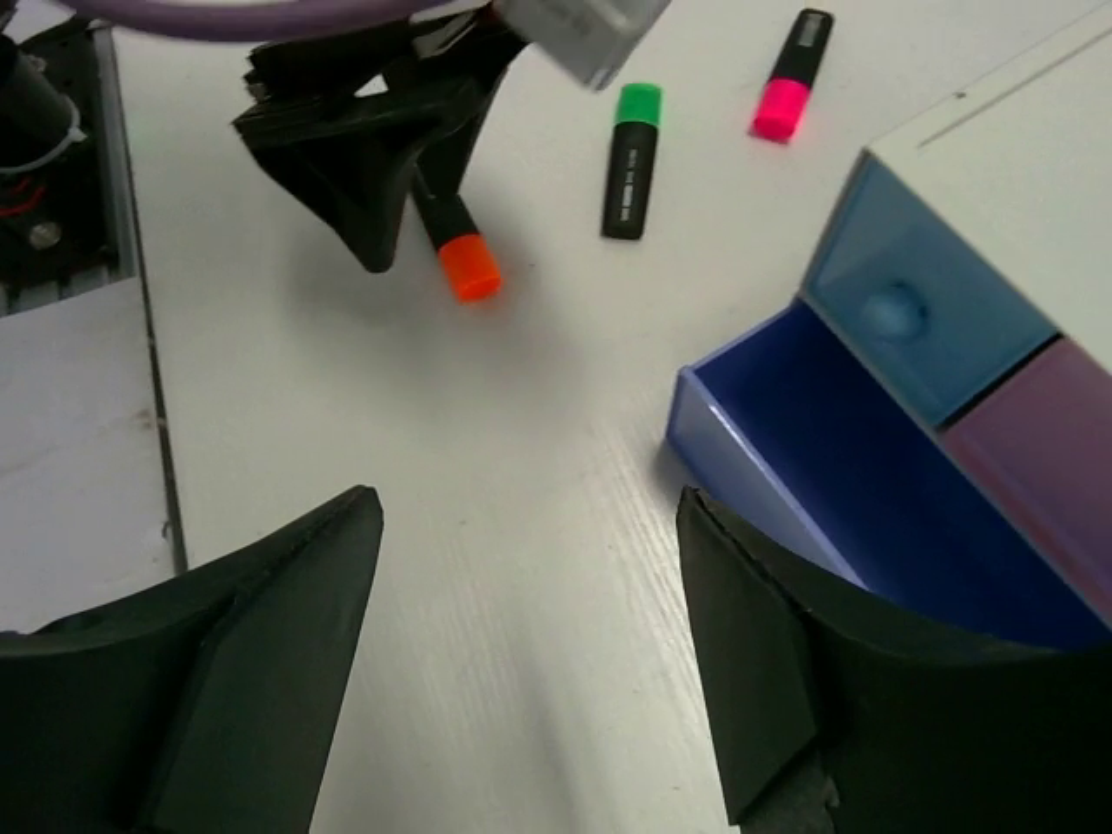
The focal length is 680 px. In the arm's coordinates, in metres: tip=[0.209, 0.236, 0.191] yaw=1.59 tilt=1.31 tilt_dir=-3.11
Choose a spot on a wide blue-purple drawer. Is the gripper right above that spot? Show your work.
Wide blue-purple drawer: at (817, 469)
Where the gripper would land: (559, 621)
Gap right in the picture ≈ 0.125 m
Gap up in the picture ≈ 0.071 m
Picture right, in the arm's axes = (cos(yaw), sin(yaw)) = (cos(1.59), sin(1.59)) = (-0.019, 1.000)
Picture up, in the arm's axes = (-sin(yaw), cos(yaw)) = (-1.000, -0.019)
Move = gap right * picture right + gap up * picture up = 0.125 * (-0.019, 1.000) + 0.071 * (-1.000, -0.019) = (-0.073, 0.124) m
New position = tip + move = (0.209, 0.236) + (-0.073, 0.124) = (0.136, 0.360) m
Length of the move = sqrt((-0.073)^2 + 0.124^2) = 0.144 m
Lined up (within 0.02 m)? 0.144 >= 0.02, so no
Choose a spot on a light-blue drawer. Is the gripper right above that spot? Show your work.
Light-blue drawer: at (895, 287)
Where the gripper would land: (559, 621)
Gap right in the picture ≈ 0.118 m
Gap up in the picture ≈ 0.090 m
Picture right, in the arm's axes = (cos(yaw), sin(yaw)) = (cos(1.59), sin(1.59)) = (-0.019, 1.000)
Picture up, in the arm's axes = (-sin(yaw), cos(yaw)) = (-1.000, -0.019)
Move = gap right * picture right + gap up * picture up = 0.118 * (-0.019, 1.000) + 0.090 * (-1.000, -0.019) = (-0.092, 0.116) m
New position = tip + move = (0.209, 0.236) + (-0.092, 0.116) = (0.117, 0.352) m
Length of the move = sqrt((-0.092)^2 + 0.116^2) = 0.148 m
Lined up (within 0.02 m)? 0.148 >= 0.02, so no
